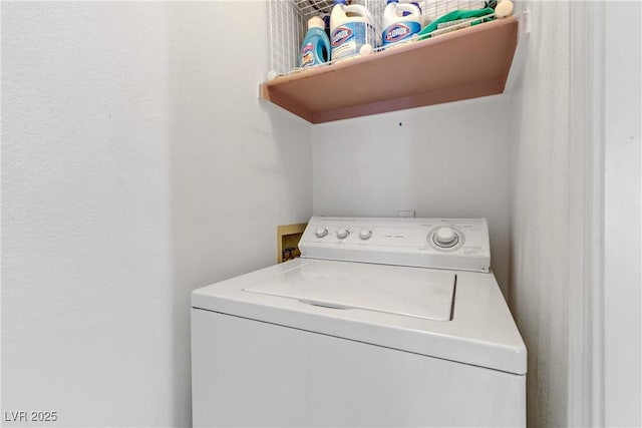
**Question:** For my depth test, please say which of the washer control panel and the washer lid is the farther object.
**Answer:** The washer control panel is more distant.

**Question:** Need depth of the wooden shelf board from the camera. [mm]
**Answer:** 1029 mm or so.

**Question:** Which lies at the greater depth: the surface at <238, 36> or the surface at <346, 165>?
**Answer:** The surface at <346, 165> is the more distant one.

